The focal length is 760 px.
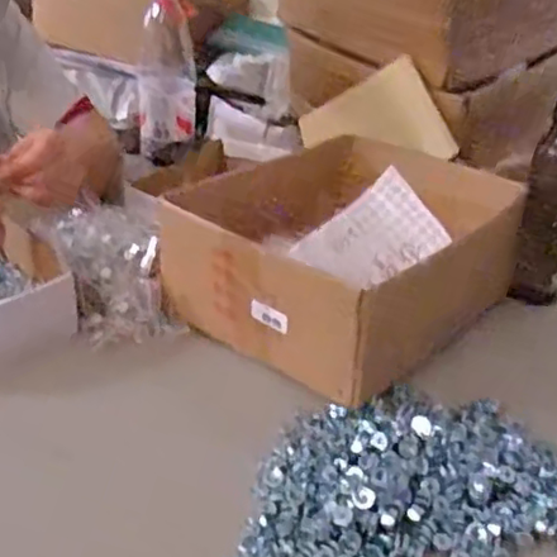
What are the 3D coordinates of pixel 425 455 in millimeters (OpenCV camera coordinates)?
(112, 134, 572)

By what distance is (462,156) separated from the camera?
2.946 feet

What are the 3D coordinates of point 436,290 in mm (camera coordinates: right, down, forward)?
(136, 10, 656)

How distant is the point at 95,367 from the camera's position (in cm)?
74.2

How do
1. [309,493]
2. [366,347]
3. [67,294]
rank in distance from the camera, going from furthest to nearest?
1. [67,294]
2. [366,347]
3. [309,493]

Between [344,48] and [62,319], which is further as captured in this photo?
[344,48]

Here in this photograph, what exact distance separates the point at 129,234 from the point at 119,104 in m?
0.578

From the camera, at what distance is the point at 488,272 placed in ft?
2.369

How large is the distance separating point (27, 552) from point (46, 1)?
1001 millimetres

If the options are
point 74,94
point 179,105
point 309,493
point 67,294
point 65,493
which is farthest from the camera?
point 179,105

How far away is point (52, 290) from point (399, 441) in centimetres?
33.1

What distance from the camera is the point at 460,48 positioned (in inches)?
32.21

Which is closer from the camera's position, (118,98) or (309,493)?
(309,493)

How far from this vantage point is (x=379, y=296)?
23.65 inches

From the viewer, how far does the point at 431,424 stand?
0.608 m

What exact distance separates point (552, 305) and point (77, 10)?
1010 mm

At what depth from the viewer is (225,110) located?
3.826 feet

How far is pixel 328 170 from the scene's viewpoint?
88.6cm

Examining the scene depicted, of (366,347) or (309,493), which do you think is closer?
(309,493)

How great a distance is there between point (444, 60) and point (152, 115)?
1.706 feet

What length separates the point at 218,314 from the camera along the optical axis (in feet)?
2.301

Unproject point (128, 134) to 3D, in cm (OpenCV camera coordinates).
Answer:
(-24.8, -23.7, 126.4)

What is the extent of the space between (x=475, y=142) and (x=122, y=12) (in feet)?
2.640
